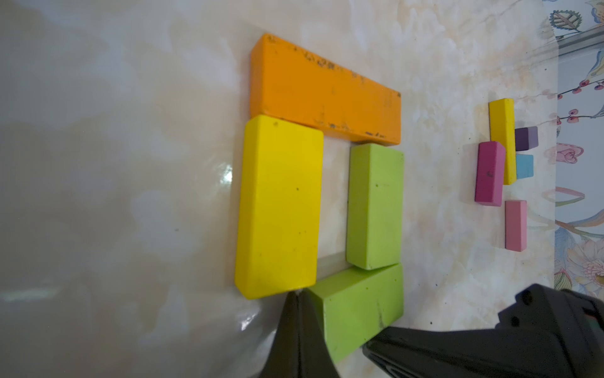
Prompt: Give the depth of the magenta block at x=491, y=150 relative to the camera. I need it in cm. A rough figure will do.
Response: Maybe 22 cm.

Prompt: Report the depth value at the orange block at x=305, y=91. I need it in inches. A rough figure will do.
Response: 3 in from the camera.

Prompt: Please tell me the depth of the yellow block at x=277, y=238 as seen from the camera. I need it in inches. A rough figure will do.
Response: Around 3 in.

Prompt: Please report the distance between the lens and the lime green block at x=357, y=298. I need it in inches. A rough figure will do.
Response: I'd estimate 4 in.

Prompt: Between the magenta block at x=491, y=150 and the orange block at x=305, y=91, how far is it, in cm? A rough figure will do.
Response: My estimate is 24 cm.

